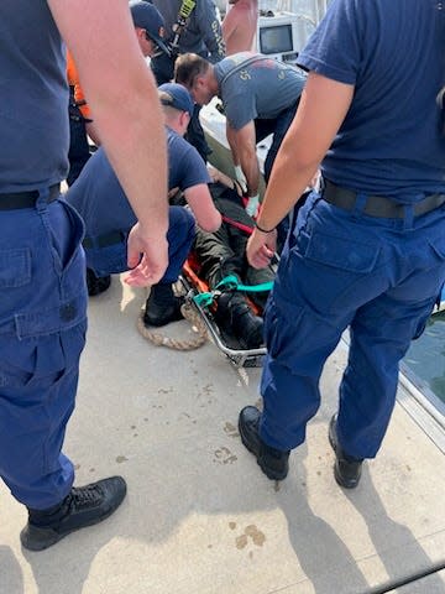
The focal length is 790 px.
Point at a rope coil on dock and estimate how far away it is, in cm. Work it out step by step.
Pixel: (174, 342)
Endpoints: (140, 332), (207, 331)
Apparent size = sqrt((207 - 140)^2 + (332 - 331)^2) = 67 px
True size: about 30.8 cm
Depth = focal length * true size / apparent size = 790 * 30.8 / 67 = 363.2 cm
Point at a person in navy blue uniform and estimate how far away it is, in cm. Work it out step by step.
Pixel: (122, 217)
Endpoints: (145, 321), (179, 86)
Apparent size = sqrt((179 - 145)^2 + (321 - 86)^2) = 237 px
True size: about 106.8 cm
Depth = focal length * true size / apparent size = 790 * 106.8 / 237 = 356.0 cm
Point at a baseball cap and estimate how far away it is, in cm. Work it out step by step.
Pixel: (177, 97)
Endpoints: (161, 86), (193, 108)
Apparent size = sqrt((193 - 161)^2 + (108 - 86)^2) = 39 px
True size: about 18.0 cm
Depth = focal length * true size / apparent size = 790 * 18.0 / 39 = 364.6 cm
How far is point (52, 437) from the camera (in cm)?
260.9
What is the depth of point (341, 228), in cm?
253.0
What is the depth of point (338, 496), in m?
2.966
